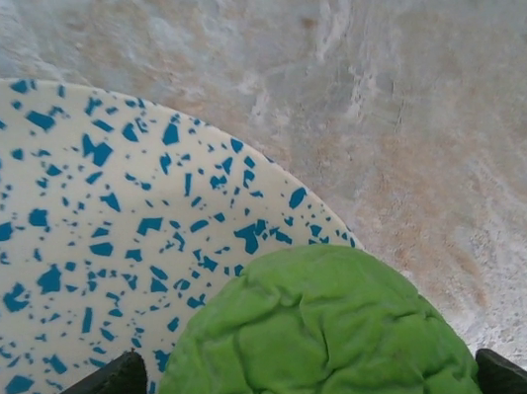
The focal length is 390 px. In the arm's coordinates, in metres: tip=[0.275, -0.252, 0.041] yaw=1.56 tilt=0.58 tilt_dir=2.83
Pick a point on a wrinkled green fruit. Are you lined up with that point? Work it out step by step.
Wrinkled green fruit: at (323, 365)
Spot straight below the gripper: (307, 372)
Offset right in the image ≈ -0.002 m
Offset up in the image ≈ 0.008 m
Image right, in the arm's axes = (cos(yaw), sin(yaw)) = (cos(1.56), sin(1.56)) = (0.011, 1.000)
Image up, in the arm's axes = (-sin(yaw), cos(yaw)) = (-1.000, 0.011)
Move = offset right · image right + offset up · image up = -0.002 · (0.011, 1.000) + 0.008 · (-1.000, 0.011) = (-0.008, -0.002) m
Target = tip + move = (0.275, -0.252) + (-0.008, -0.002) = (0.267, -0.254) m
Length of the move = √((-0.008)² + (-0.002)²) = 0.008 m
Lined up (within 0.02 m)? 0.008 < 0.02, so yes
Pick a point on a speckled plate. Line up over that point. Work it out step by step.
Speckled plate: at (76, 227)
Spot straight below the gripper: (307, 372)
Offset right in the image ≈ -0.065 m
Offset up in the image ≈ 0.038 m
Image right, in the arm's axes = (cos(yaw), sin(yaw)) = (cos(1.56), sin(1.56)) = (0.011, 1.000)
Image up, in the arm's axes = (-sin(yaw), cos(yaw)) = (-1.000, 0.011)
Move = offset right · image right + offset up · image up = -0.065 · (0.011, 1.000) + 0.038 · (-1.000, 0.011) = (-0.039, -0.065) m
Target = tip + move = (0.275, -0.252) + (-0.039, -0.065) = (0.236, -0.317) m
Length of the move = √((-0.039)² + (-0.065)²) = 0.076 m
Lined up already (within 0.02 m)? 0.076 ≥ 0.02, so no
